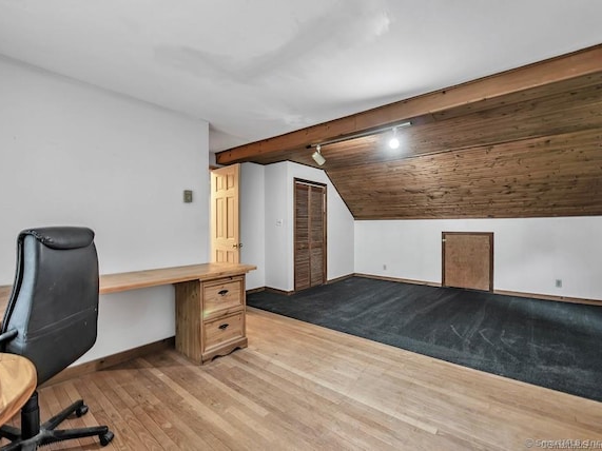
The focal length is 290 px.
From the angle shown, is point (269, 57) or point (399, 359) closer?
point (269, 57)

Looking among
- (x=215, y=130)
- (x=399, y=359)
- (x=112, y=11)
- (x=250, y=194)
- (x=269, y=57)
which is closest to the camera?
(x=112, y=11)

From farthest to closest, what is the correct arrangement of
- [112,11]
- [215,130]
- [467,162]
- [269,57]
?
[467,162] > [215,130] > [269,57] > [112,11]

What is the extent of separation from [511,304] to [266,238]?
4023mm

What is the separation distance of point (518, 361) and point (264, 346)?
2.30 meters

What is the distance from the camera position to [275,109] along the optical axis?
9.77 feet

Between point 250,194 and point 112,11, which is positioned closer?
point 112,11

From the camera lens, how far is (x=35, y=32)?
179 cm

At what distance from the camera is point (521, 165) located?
4020 mm

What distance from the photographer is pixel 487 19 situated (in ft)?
5.64

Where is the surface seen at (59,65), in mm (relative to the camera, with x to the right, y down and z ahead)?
(-1800, -1189, 2155)

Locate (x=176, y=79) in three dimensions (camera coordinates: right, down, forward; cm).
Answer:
(-101, -119, 236)

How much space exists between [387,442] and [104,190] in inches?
110

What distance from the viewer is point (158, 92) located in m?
2.56

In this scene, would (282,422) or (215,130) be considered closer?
(282,422)

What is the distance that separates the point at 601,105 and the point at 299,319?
3818mm

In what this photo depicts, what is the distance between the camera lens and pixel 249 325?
3.49 m

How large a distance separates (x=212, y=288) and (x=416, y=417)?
5.99ft

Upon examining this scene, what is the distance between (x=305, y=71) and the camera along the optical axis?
2276 mm

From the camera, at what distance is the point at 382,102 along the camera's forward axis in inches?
114

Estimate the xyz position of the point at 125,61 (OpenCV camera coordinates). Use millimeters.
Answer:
(-1277, -1194, 2113)

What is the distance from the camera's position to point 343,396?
2.07 m

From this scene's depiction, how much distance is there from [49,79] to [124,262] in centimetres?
155
